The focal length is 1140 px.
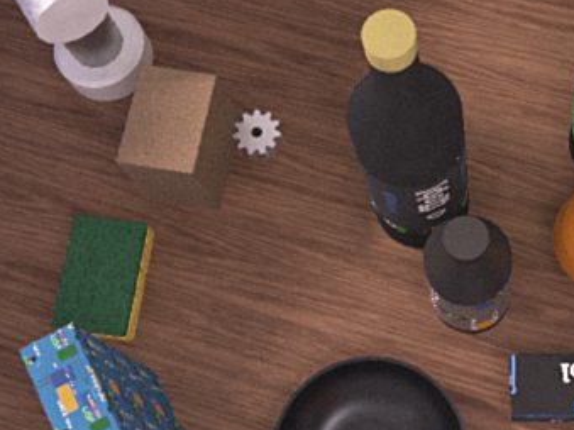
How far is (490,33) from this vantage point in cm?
94.7

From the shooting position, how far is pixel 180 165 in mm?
861

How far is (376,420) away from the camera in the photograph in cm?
86.2

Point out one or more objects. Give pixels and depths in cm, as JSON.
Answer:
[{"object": "sponge", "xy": [104, 276], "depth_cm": 91.4}]

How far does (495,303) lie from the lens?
2.624 feet

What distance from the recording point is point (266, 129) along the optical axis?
0.932m

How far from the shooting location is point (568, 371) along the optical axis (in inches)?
32.13

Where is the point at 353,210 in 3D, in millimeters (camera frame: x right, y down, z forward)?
(53, -3, 921)

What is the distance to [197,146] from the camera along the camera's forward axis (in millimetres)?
863

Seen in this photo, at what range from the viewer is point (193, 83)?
879 millimetres
